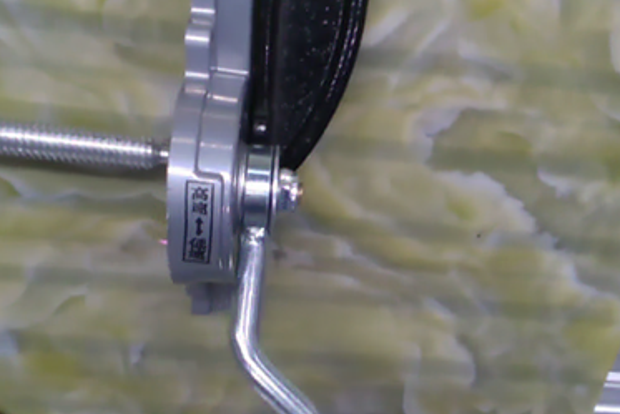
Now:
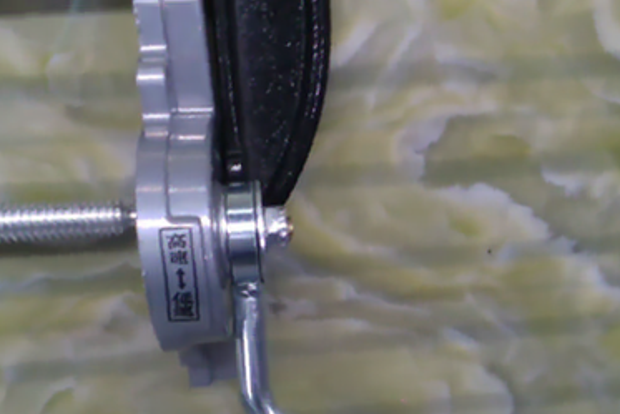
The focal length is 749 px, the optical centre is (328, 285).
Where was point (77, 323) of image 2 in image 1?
[97, 239]
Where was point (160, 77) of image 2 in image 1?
[205, 39]
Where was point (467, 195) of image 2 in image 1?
[467, 181]
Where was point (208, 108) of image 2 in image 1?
[244, 71]
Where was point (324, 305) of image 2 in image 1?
[322, 259]
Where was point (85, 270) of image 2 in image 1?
[111, 193]
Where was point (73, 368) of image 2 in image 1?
[88, 278]
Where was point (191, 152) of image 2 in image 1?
[224, 112]
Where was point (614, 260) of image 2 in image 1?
[590, 261]
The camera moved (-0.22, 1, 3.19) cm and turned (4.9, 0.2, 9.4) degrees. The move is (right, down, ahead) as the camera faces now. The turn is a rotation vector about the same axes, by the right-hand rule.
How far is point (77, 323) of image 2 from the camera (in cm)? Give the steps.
Match in image 1: (97, 239)
Lens distortion: small
Corrected for the turn = (97, 239) rotated by (-4.9, -0.2, -9.4) degrees = (95, 341)
Parallax in x = 95 - 77 = 18 px
Pixels from centre = 95 - 328 = -233 px
Depth = (focal length * move right - pixels from centre * move ahead) / parallax = (749 * (-0.22) - (-233) * 3.19) / 18 = (-164.78 - (-743.27)) / 18 = 578.49 / 18 = 32.1 cm
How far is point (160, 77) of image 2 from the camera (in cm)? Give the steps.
Match in image 1: (205, 39)
Lens distortion: small
Corrected for the turn = (205, 39) rotated by (-4.9, -0.2, -9.4) degrees = (173, 131)
Parallax in y = 131 - 77 = 54 px
Pixels from centre = 131 - 285 = -154 px
Depth = (focal length * move down - pixels from centre * move ahead) / parallax = (749 * 1 - (-154) * 3.19) / 54 = (749 - (-491.26)) / 54 = 1240.26 / 54 = 23.0 cm
